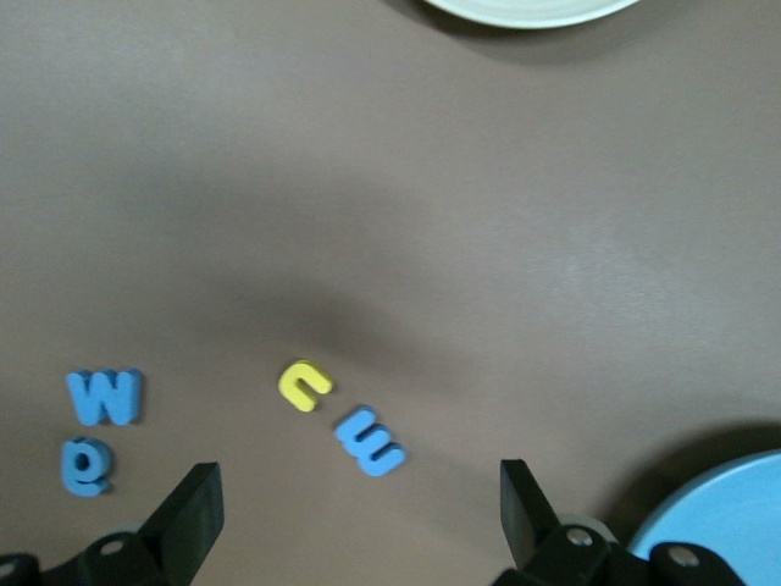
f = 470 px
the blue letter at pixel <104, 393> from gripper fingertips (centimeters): 18
